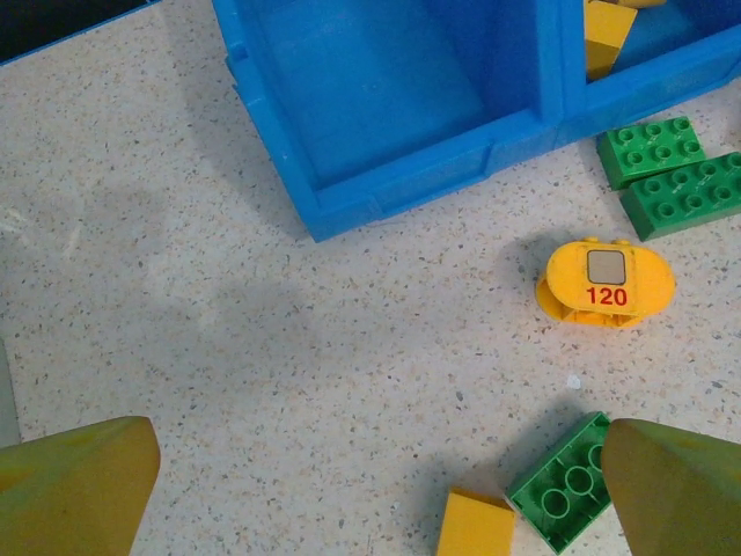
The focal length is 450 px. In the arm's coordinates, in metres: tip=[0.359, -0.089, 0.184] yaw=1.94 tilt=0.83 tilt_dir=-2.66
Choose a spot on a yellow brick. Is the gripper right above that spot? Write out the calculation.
Yellow brick: at (475, 527)
Spot straight below the gripper: (415, 444)
Error right in the picture ≈ 0.028 m
Error up in the picture ≈ -0.036 m
Picture right, in the arm's axes = (cos(yaw), sin(yaw)) = (cos(1.94), sin(1.94)) = (-0.361, 0.933)
Picture up, in the arm's axes = (-sin(yaw), cos(yaw)) = (-0.933, -0.361)
Move = error right × picture right + error up × picture up = 0.028 × (-0.361, 0.933) + (-0.036) × (-0.933, -0.361) = (0.023, 0.039) m
New position = tip + move = (0.359, -0.089) + (0.023, 0.039) = (0.382, -0.050) m
Distance to move = √(0.023² + 0.039²) = 0.045 m
Lined up (within 0.02 m)? 0.045 ≥ 0.02, so no
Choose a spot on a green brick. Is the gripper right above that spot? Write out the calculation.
Green brick: at (562, 481)
Spot straight below the gripper: (415, 444)
Error right in the picture ≈ 0.073 m
Error up in the picture ≈ -0.017 m
Picture right, in the arm's axes = (cos(yaw), sin(yaw)) = (cos(1.94), sin(1.94)) = (-0.361, 0.933)
Picture up, in the arm's axes = (-sin(yaw), cos(yaw)) = (-0.933, -0.361)
Move = error right × picture right + error up × picture up = 0.073 × (-0.361, 0.933) + (-0.017) × (-0.933, -0.361) = (-0.010, 0.074) m
New position = tip + move = (0.359, -0.089) + (-0.010, 0.074) = (0.349, -0.015) m
Distance to move = √((-0.010)² + 0.074²) = 0.075 m
Lined up (within 0.02 m)? 0.075 ≥ 0.02, so no
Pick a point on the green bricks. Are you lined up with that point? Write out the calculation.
Green bricks: at (666, 178)
Spot straight below the gripper: (415, 444)
Error right in the picture ≈ 0.151 m
Error up in the picture ≈ 0.145 m
Picture right, in the arm's axes = (cos(yaw), sin(yaw)) = (cos(1.94), sin(1.94)) = (-0.361, 0.933)
Picture up, in the arm's axes = (-sin(yaw), cos(yaw)) = (-0.933, -0.361)
Move = error right × picture right + error up × picture up = 0.151 × (-0.361, 0.933) + 0.145 × (-0.933, -0.361) = (-0.190, 0.089) m
New position = tip + move = (0.359, -0.089) + (-0.190, 0.089) = (0.169, 0.000) m
Distance to move = √((-0.190)² + 0.089²) = 0.210 m
Lined up (within 0.02 m)? 0.210 ≥ 0.02, so no
